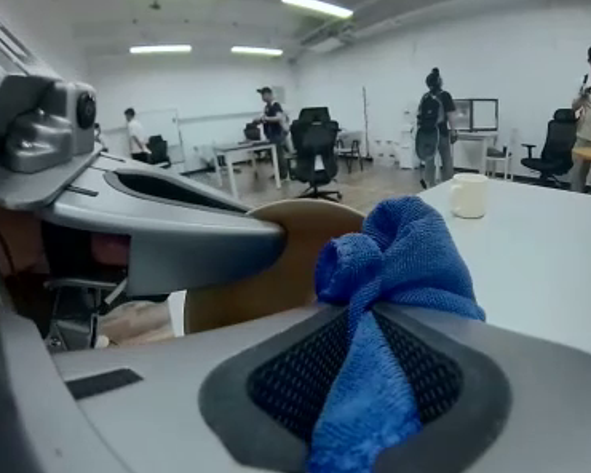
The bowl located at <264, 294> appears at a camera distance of 14.5 centimeters.
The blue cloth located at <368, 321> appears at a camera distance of 10.0 centimeters.
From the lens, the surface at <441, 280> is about 9.4 centimeters away.
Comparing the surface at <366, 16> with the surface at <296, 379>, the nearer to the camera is the surface at <296, 379>.
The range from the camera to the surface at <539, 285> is 23.4 centimeters.
